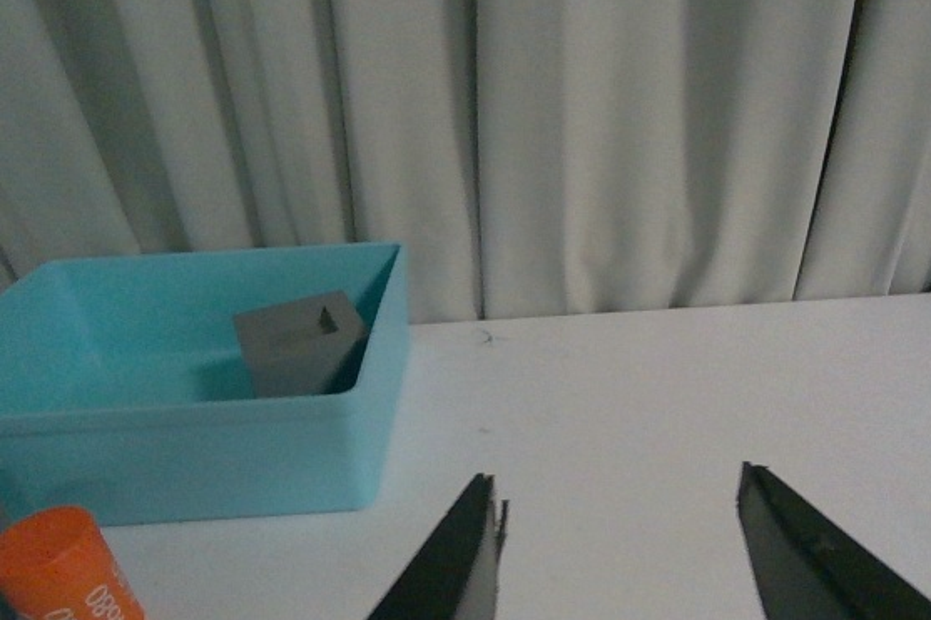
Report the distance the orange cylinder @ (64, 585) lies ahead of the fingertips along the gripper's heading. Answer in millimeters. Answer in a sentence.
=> Looking down the gripper's axis, the fingertips are behind the orange cylinder @ (64, 585) by 147 mm.
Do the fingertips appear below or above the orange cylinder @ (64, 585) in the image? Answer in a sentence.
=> In the image, the fingertips are above the orange cylinder @ (64, 585).
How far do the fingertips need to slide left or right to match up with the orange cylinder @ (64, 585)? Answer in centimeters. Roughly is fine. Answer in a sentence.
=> The side-to-side move that centers the gripper on the orange cylinder @ (64, 585) is 25 cm to the left.
